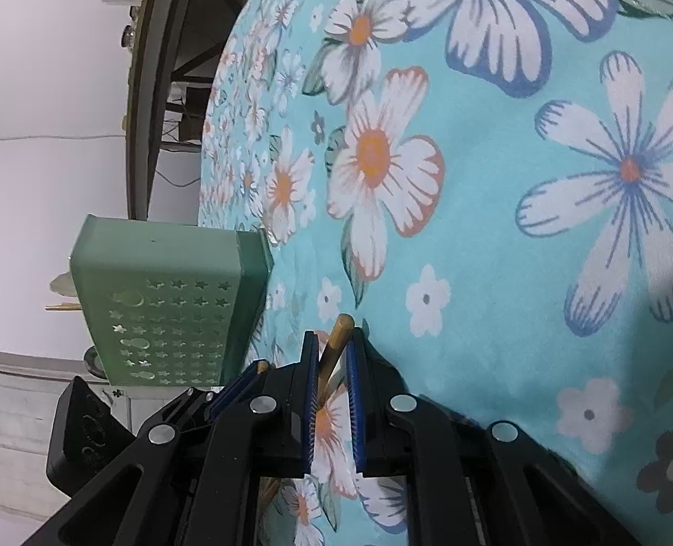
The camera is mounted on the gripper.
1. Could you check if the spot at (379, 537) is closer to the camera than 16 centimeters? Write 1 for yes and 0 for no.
1
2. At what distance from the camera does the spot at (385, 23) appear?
Approx. 9.5 centimeters.
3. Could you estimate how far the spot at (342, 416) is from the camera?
Approx. 12.4 centimeters.
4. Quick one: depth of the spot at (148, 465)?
Approx. 5.5 centimeters.
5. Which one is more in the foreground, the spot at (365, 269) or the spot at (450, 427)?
The spot at (450, 427).
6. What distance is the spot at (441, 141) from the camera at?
Approx. 7.9 centimeters.
